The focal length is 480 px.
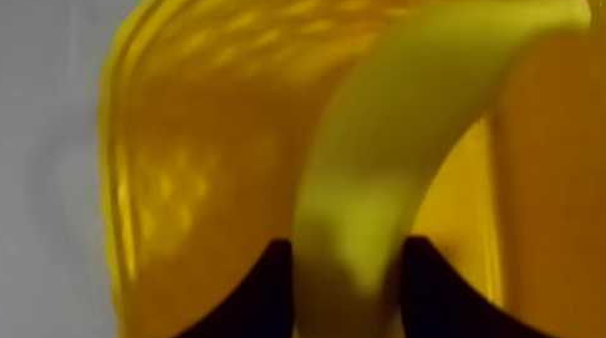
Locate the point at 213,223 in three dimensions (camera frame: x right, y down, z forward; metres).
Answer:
(-0.047, 0.028, 0.246)

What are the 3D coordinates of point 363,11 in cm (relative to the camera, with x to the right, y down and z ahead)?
(2.8, -7.4, 21.7)

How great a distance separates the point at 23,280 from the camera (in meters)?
0.333

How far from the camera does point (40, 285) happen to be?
327mm

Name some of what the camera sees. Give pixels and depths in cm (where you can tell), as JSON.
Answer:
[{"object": "yellow basket", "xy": [197, 164], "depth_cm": 23.8}, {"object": "banana", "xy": [421, 113]}]

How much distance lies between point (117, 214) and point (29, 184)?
0.650ft

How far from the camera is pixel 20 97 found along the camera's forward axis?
340 mm

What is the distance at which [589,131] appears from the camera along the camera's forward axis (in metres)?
0.159

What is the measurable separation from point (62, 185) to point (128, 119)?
0.168 m

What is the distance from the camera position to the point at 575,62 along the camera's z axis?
159mm

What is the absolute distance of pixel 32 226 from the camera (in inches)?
13.02

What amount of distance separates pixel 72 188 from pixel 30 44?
13.1 cm

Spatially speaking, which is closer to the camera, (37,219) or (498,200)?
(498,200)

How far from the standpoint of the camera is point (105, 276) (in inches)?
12.20

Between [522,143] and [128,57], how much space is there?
0.187 metres

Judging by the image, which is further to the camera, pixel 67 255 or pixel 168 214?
pixel 67 255

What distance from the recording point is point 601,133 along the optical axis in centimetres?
15.1
